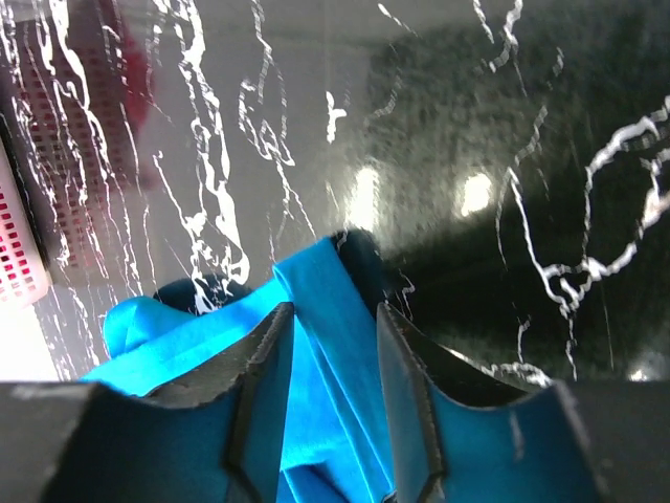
### Given the spot at pixel (x=464, y=22) and the spot at pixel (x=179, y=26), return the one farther from the camera. Reply in plain English.
In this photo, of the spot at pixel (x=464, y=22) and the spot at pixel (x=179, y=26), the more distant one is the spot at pixel (x=179, y=26).

### How far back from the lens is the spot at pixel (x=238, y=133)? Reply in plain English.
The spot at pixel (x=238, y=133) has a depth from the camera of 174 mm.

### In terms of distance to the camera, which is greater: the spot at pixel (x=278, y=383) or the spot at pixel (x=223, y=406)? Reply in plain English.
Between the spot at pixel (x=223, y=406) and the spot at pixel (x=278, y=383), the one that lies farther from the camera is the spot at pixel (x=278, y=383).

### Looking at this photo, what's the depth of the spot at pixel (x=224, y=17)? Reply in plain English.
The spot at pixel (x=224, y=17) has a depth from the camera of 158 mm.

### Between the spot at pixel (x=464, y=22) and the spot at pixel (x=583, y=350), how far is it? Reply in plain English.
The distance separating the spot at pixel (x=583, y=350) and the spot at pixel (x=464, y=22) is roughly 92 mm.

